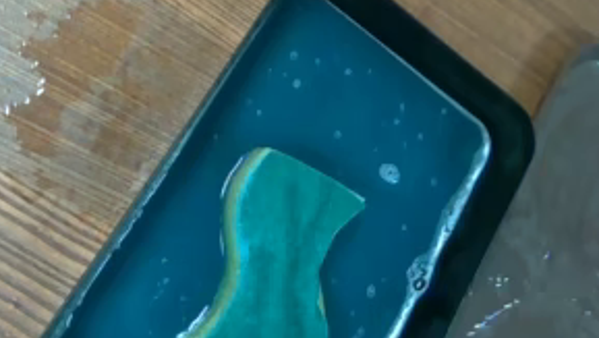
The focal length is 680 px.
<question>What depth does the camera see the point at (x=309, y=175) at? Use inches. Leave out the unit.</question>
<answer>14.2</answer>
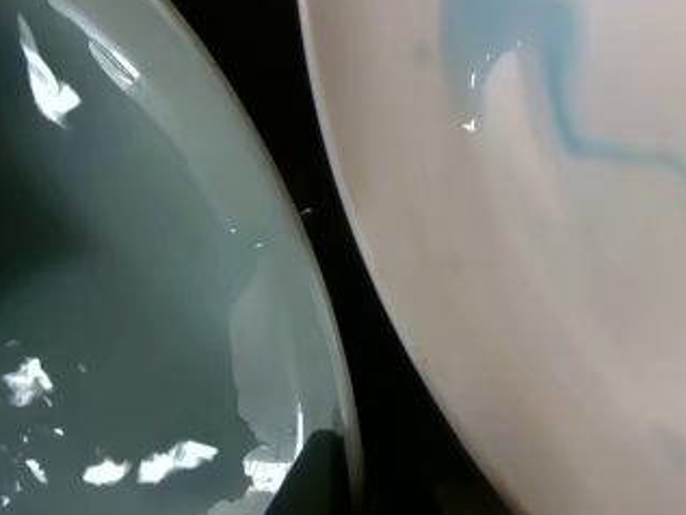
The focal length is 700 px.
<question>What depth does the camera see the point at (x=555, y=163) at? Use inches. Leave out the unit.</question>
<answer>3.5</answer>
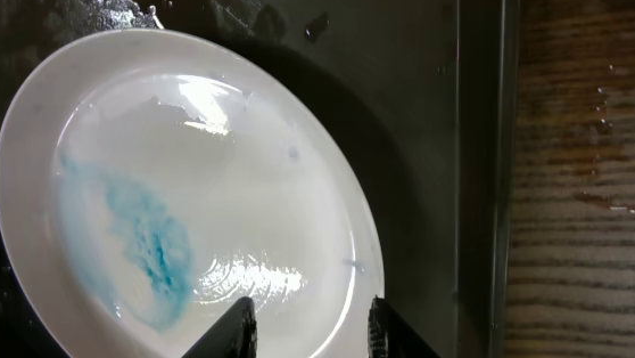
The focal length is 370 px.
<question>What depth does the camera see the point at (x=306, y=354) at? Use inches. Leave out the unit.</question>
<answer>6.6</answer>
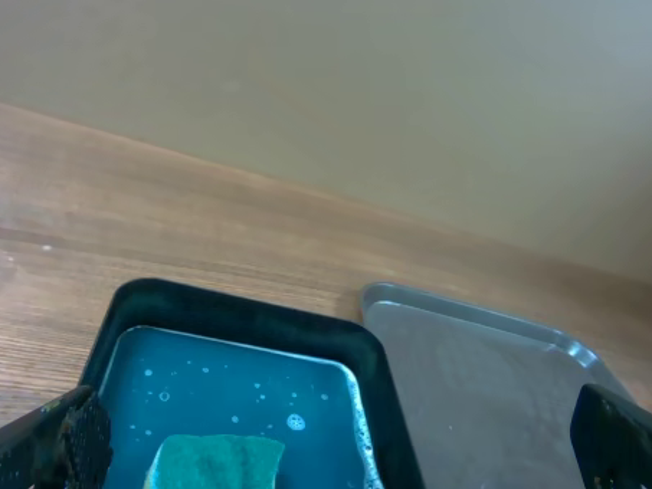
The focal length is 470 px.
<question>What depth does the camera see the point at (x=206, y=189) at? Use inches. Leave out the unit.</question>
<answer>20.8</answer>
